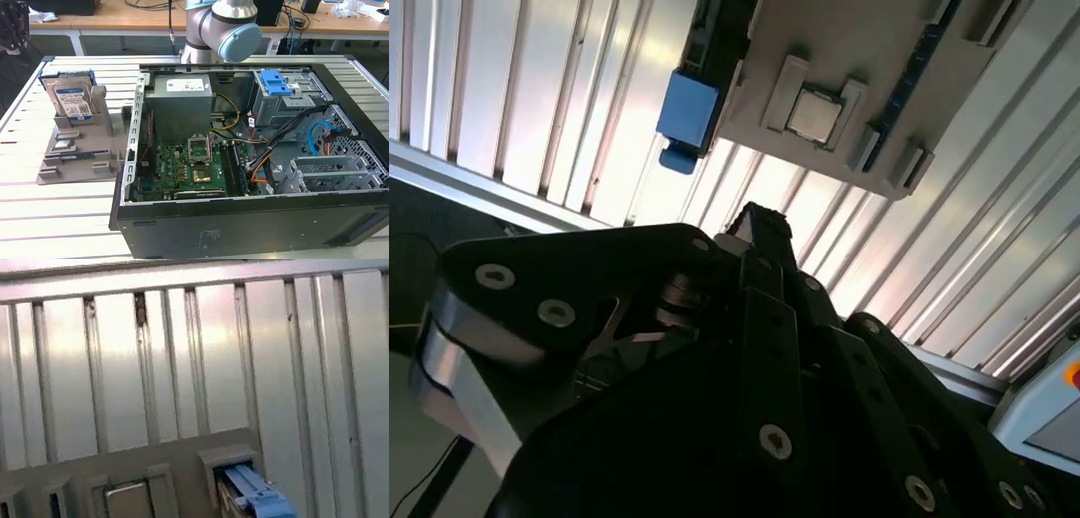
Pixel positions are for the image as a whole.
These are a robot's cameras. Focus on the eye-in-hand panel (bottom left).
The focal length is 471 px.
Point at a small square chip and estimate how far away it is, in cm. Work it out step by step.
Position in the image: (127, 506)
Edge pixels: (108, 511), (150, 503)
Span in pixels = √((150 − 108)² + (511 − 503)²) = 43 px
True span ≈ 3.1 cm
Distance from the camera = focal length × true span ÷ span in pixels = 471 × 3.1 ÷ 43 = 34.0 cm
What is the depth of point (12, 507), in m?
0.331
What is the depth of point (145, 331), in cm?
37.4
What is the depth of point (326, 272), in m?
0.377
